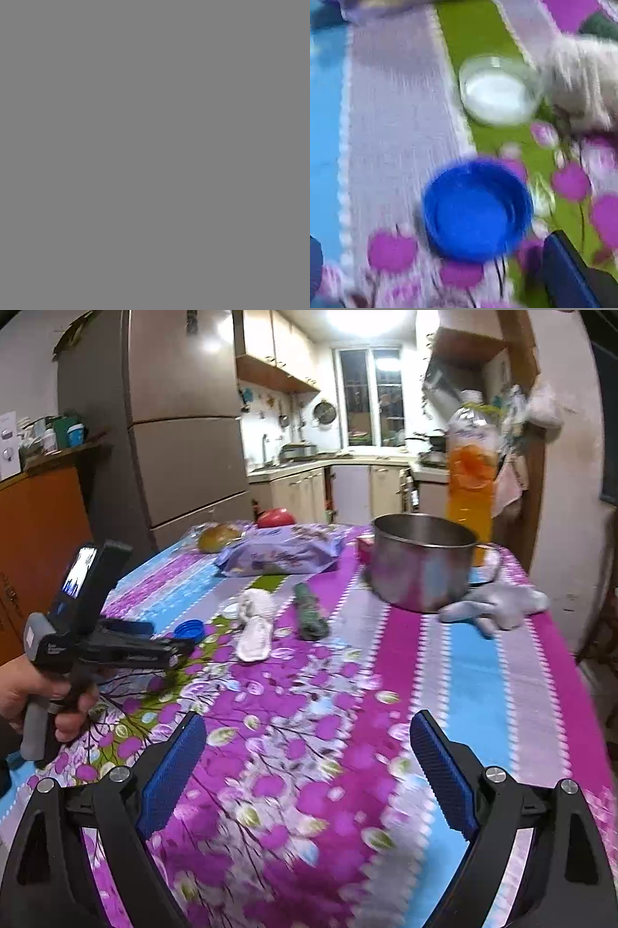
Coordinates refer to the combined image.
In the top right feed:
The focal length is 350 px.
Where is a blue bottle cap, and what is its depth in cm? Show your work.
Pixel: (477, 210)
Edge pixels: (422, 228), (529, 193)
Span in the image = √((529 - 422)² + (228 - 193)²) = 113 px
True span ≈ 4.1 cm
Distance from the camera = focal length × true span / span in the image = 350 × 4.1 / 113 = 12.7 cm
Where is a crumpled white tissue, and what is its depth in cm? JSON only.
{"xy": [607, 101], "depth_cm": 13.9}
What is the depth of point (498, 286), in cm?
11.6
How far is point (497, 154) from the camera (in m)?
0.151
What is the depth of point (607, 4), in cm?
24.7
